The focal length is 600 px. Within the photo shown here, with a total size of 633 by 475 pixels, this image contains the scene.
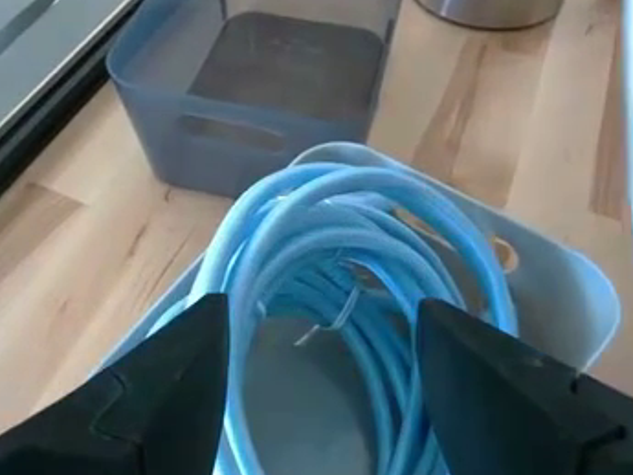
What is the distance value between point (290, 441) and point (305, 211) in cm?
12.8

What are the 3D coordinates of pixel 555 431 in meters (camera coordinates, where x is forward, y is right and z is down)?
(0.066, 0.025, 0.021)

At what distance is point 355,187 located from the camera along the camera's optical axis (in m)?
0.200

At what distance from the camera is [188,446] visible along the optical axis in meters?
0.076

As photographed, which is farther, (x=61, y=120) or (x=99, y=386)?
(x=61, y=120)

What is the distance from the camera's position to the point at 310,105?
15.48 inches

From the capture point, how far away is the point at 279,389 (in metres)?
0.278

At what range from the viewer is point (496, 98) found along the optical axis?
407 mm

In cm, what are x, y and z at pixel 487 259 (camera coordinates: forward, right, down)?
(22.2, 6.1, 0.8)

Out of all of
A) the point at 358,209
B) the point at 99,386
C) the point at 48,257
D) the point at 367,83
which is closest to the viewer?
the point at 99,386

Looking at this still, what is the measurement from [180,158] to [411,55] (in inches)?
7.87

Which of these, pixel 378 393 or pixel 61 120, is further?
pixel 61 120

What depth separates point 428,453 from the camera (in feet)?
0.795

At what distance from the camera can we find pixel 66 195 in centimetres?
33.9

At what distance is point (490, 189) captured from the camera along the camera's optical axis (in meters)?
0.360

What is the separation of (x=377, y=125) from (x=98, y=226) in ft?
0.606

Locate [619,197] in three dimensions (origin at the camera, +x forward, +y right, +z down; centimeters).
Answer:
(36.2, 17.7, -2.4)

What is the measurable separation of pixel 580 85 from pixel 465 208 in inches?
8.86

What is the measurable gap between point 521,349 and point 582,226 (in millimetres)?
290

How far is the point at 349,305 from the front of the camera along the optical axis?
0.254 meters

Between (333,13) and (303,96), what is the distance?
8.2 cm

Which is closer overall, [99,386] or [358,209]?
[99,386]

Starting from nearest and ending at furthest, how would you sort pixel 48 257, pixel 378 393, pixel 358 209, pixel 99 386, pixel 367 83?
pixel 99 386 → pixel 358 209 → pixel 378 393 → pixel 48 257 → pixel 367 83
